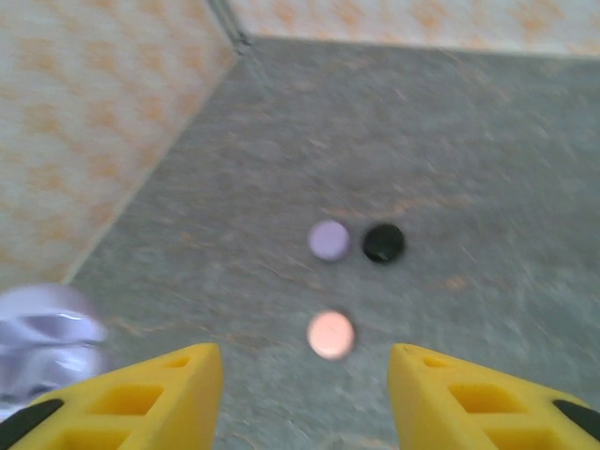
Sweeping a ruler's edge top-to-bottom across the picture, which object does it meet first, the pink disc at <330, 335> or the black disc at <384, 239>?

The black disc

A scanner reads this picture one horizontal line at a time, beginning with the top line. Which of the black disc at <384, 239> or the pink disc at <330, 335> does it reach first?

The black disc

